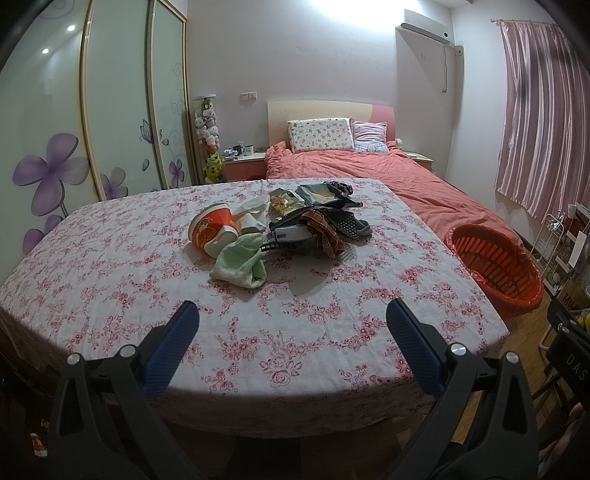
Tell me how far into the scene the surface at (345, 128) sits, measured from the camera. Tell me briefly.

About 214.6 centimetres.

Which is the far one, the surface at (158, 251) or the surface at (379, 79)? Tell me briefly.

The surface at (379, 79), I'd say.

Find the green cloth and give the pixel.

(242, 264)

Can you tell how far the tipped red paper cup is from the camera? Tell me briefly.

Roughly 35.1 centimetres from the viewpoint.

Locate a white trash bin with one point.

I don't see the white trash bin anywhere in the frame.

At what distance from the camera does the floral cloth at (111, 266) appear? Tell me briefly.

About 32.0 centimetres.

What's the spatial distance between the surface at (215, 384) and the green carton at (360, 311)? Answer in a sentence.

I can't tell, because I don't see any green carton.

